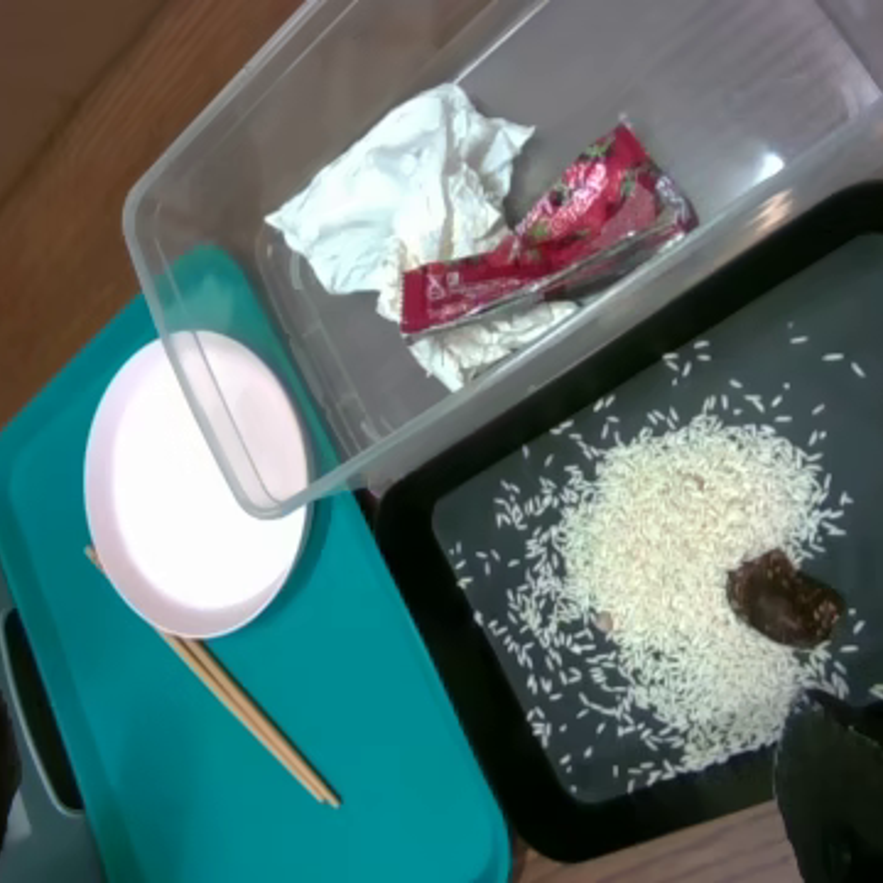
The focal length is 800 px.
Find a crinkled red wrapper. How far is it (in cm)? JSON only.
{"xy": [609, 217], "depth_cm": 35.1}
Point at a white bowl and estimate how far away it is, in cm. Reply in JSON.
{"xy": [194, 560], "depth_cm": 50.6}
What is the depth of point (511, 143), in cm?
38.5
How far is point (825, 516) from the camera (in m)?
0.32
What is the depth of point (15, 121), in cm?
56.1
